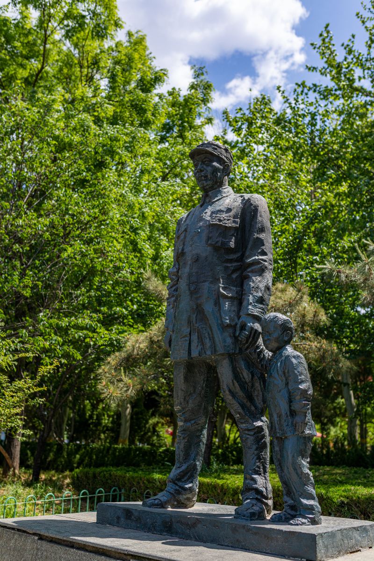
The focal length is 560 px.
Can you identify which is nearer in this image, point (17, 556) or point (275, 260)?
point (17, 556)

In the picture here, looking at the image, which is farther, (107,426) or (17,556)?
(107,426)

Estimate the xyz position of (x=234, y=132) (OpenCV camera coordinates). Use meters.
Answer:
(1.47, -4.57, 17.34)

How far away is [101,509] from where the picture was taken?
4637 millimetres

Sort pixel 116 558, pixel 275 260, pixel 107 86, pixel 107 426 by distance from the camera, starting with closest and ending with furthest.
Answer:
pixel 116 558
pixel 275 260
pixel 107 86
pixel 107 426

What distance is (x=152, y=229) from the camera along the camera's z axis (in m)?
14.4

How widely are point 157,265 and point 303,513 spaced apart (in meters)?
10.3

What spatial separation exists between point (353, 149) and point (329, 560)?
12.4m

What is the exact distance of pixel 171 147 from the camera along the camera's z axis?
17234mm

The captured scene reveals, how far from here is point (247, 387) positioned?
14.3ft

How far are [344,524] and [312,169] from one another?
53.4ft

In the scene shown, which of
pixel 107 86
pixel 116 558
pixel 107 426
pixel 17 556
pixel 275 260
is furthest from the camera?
pixel 107 426

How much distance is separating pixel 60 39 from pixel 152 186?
22.0 ft

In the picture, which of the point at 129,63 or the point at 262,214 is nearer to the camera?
the point at 262,214

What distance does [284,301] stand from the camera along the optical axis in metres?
10.3

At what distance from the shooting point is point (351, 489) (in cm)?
784

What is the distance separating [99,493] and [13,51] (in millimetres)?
12811

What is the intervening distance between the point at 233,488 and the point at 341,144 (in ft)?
31.1

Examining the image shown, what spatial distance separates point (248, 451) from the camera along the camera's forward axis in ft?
14.0

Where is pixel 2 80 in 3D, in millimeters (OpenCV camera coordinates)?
(-5409, -5854, 16453)

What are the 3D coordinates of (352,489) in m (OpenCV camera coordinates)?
(2.31, 2.92, 7.85)

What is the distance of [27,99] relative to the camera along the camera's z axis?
13305 millimetres

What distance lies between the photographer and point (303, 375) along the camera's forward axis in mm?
3871
